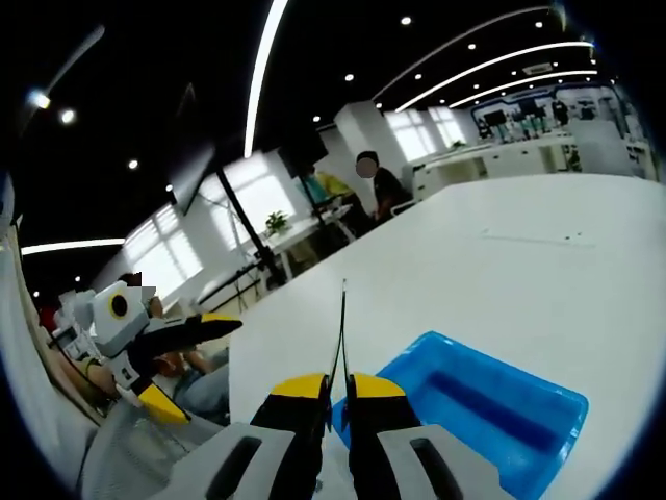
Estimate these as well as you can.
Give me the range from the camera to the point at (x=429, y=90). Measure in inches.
Close to 131.5 inches.

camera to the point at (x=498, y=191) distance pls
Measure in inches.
Estimated at 23.0 inches.

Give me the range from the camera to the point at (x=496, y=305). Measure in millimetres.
Looks like 224 millimetres.

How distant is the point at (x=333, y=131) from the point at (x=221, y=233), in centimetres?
Estimated: 317.1 centimetres.

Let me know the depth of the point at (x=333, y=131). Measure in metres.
The point at (x=333, y=131) sits about 4.147 metres away.

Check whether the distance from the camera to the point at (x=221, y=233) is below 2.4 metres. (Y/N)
N

